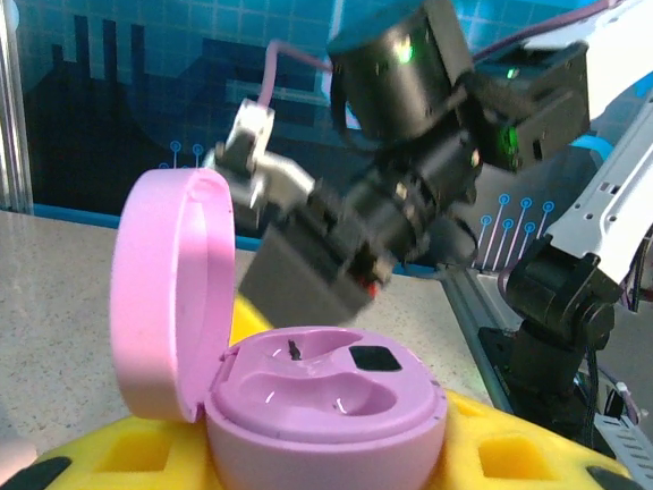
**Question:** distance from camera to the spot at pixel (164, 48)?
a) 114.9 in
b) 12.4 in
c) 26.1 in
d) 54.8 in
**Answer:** c

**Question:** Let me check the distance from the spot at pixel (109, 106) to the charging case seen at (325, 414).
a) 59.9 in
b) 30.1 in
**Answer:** b

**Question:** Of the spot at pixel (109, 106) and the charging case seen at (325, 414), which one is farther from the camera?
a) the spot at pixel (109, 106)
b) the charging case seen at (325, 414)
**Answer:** a

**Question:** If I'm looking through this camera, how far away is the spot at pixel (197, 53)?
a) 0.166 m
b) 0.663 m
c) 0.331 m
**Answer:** b

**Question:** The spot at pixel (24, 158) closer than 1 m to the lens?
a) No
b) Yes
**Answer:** b

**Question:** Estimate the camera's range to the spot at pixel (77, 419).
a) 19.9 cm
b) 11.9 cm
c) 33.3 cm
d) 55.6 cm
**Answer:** c

